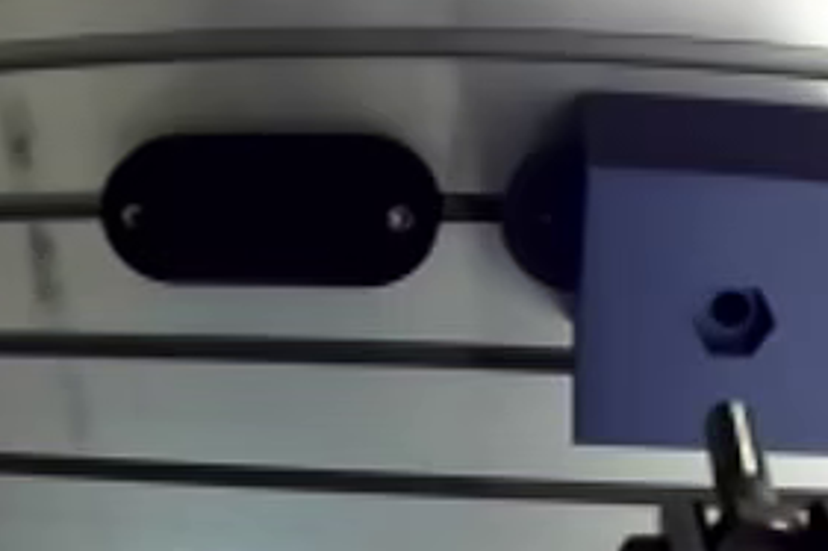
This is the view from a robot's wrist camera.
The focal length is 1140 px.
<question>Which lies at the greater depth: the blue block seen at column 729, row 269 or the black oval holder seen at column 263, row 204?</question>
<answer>the black oval holder</answer>
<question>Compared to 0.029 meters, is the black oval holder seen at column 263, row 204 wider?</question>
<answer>yes</answer>
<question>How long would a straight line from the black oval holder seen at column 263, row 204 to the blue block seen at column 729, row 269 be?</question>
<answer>5.5 inches</answer>
